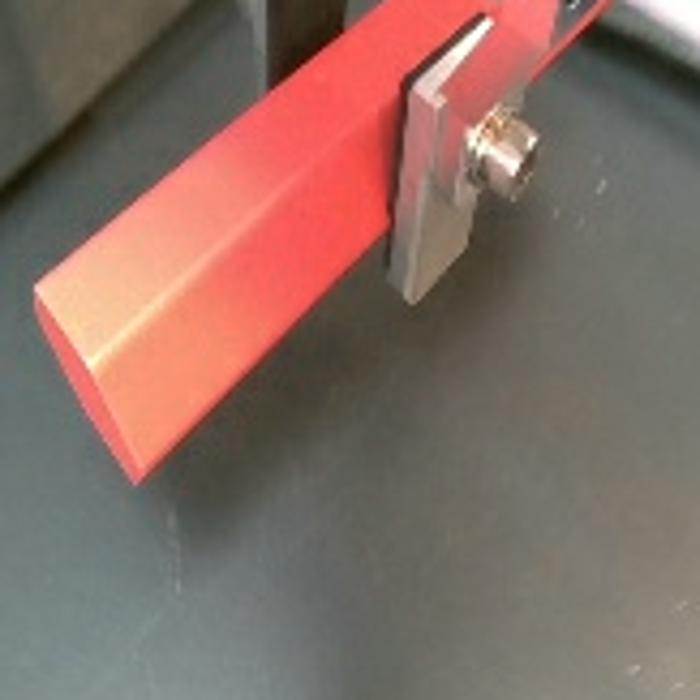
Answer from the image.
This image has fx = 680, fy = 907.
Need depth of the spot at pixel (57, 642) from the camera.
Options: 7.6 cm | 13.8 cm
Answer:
13.8 cm
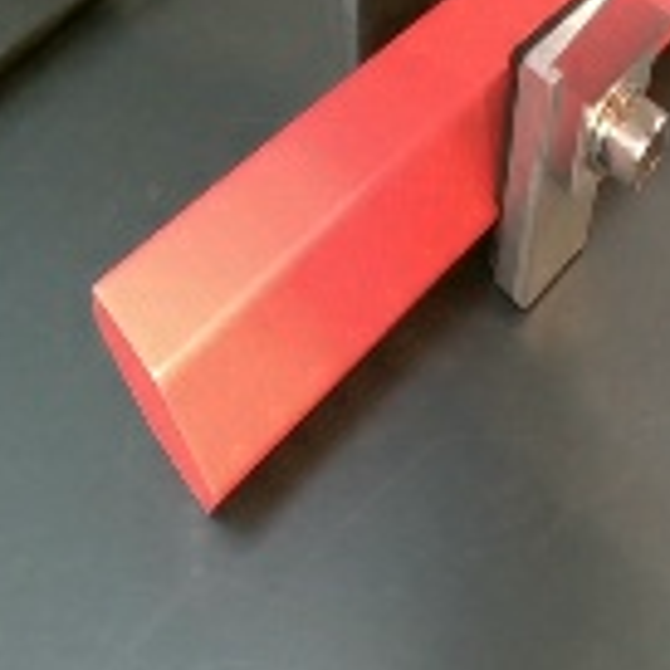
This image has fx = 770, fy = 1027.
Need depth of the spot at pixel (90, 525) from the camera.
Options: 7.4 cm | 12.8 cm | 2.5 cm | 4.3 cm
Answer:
12.8 cm
